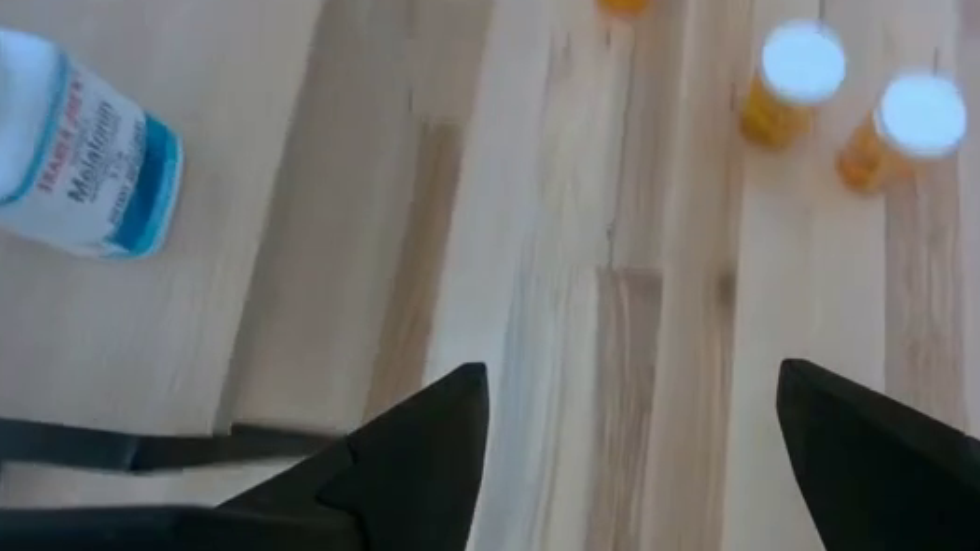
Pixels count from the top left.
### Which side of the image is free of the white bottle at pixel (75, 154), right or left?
Right.

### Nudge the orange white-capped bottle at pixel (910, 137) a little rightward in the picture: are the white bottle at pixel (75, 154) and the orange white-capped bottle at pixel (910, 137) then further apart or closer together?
Further apart.

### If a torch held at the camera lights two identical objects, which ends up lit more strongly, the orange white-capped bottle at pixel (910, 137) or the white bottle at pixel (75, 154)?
The white bottle.

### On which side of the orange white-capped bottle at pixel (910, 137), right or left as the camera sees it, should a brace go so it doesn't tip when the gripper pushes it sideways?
Right.

